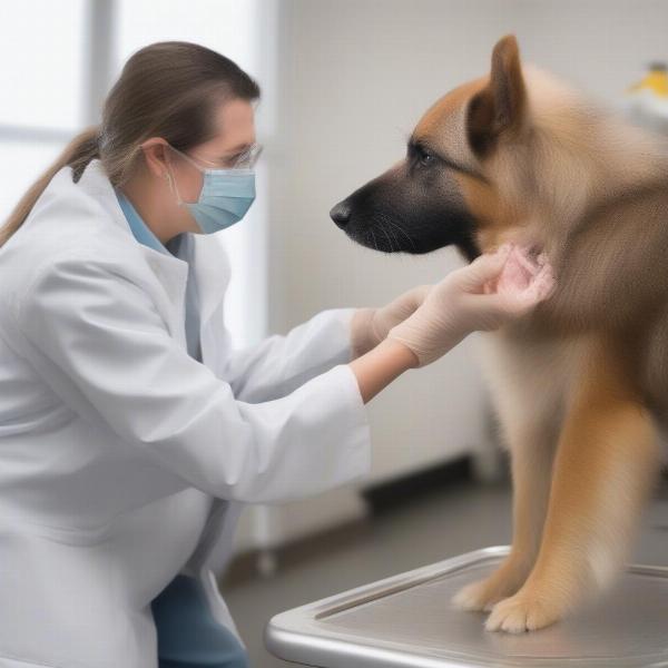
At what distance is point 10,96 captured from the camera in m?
2.52

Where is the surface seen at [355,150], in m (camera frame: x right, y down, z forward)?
(0.07, -0.58, 3.41)

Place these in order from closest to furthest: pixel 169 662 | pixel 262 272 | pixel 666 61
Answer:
pixel 169 662, pixel 666 61, pixel 262 272

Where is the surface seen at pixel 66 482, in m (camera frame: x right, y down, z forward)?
(-0.31, 0.17, 1.24)

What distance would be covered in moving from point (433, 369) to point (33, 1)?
5.71 ft

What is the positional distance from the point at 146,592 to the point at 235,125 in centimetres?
58

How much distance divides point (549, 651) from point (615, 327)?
1.17 ft

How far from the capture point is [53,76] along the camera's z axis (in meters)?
2.64

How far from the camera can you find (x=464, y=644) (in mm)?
1070

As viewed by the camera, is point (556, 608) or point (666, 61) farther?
point (666, 61)

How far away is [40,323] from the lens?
45.2 inches

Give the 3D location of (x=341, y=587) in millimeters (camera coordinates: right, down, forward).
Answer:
(20, 716, 3062)

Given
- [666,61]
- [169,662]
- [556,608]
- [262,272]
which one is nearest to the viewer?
[556,608]

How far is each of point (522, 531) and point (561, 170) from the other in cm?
43

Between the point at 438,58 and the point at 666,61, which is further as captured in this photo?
the point at 438,58

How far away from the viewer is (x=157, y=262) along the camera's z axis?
51.3 inches

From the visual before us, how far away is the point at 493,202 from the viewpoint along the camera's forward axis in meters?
1.27

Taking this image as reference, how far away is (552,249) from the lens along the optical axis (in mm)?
1228

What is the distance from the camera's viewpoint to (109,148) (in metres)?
1.34

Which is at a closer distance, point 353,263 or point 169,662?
point 169,662

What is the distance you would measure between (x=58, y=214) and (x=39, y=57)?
1475mm

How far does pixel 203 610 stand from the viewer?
1464 millimetres

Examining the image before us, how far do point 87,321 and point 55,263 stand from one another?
0.24 feet
